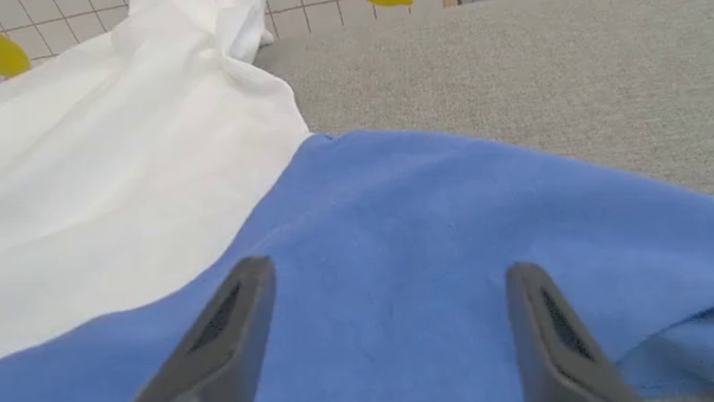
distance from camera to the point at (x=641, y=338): 13cm
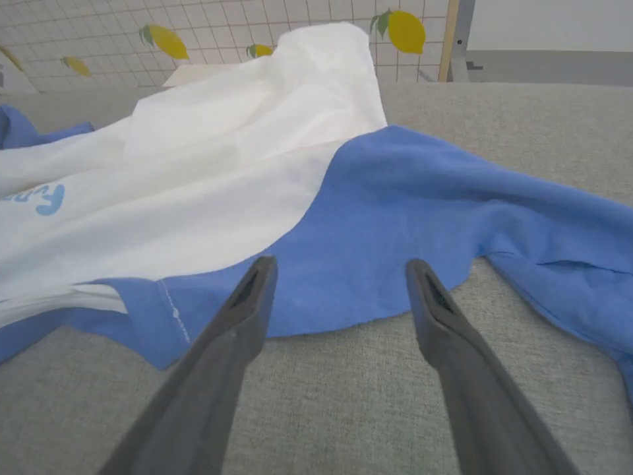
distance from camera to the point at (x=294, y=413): 15cm
